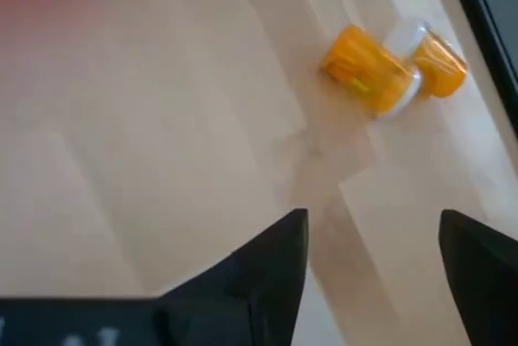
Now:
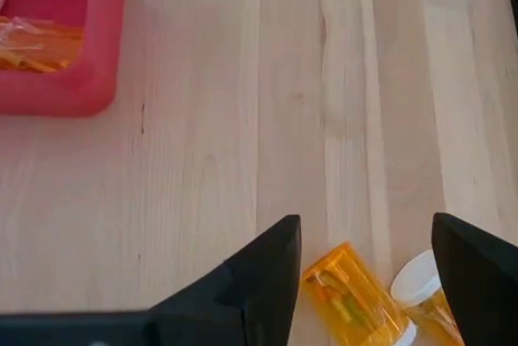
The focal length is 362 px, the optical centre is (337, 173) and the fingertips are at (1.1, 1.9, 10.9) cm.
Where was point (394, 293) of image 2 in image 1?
[393, 52]
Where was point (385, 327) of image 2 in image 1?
[396, 81]
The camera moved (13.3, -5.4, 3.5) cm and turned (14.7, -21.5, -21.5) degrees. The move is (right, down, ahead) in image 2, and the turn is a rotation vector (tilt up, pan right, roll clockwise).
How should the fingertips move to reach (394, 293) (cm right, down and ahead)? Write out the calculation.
Match in image 1: (393, 52)
Lens distortion: small
Corrected for the turn = (393, 52) rotated by (-14.7, 21.5, 21.5) degrees = (569, 196)
Parallax in x = 569 − 394 = 175 px
Pixels from centre = 569 − 337 = 232 px
Depth = (focal length × move right − pixels from centre × move ahead) / parallax = (362 × 13.3 − 232 × 3.5) / 175 = (4814.6 − 812) / 175 = 4002.6 / 175 = 22.9 cm
Right of the camera = (x − centre x) × depth / focal length = (394 − 337) × 22.9 / 362 = 3.6 cm
Down from the camera = (y − centre y) × depth / focal length = (293 − 173) × 22.9 / 362 = 7.6 cm
From the fingertips = (right, down, depth) − fingertips = (3.6, 7.6, 22.9) − (1.1, 1.9, 10.9) = (2.5, 5.7, 12.0) cm
Between the fingers? no
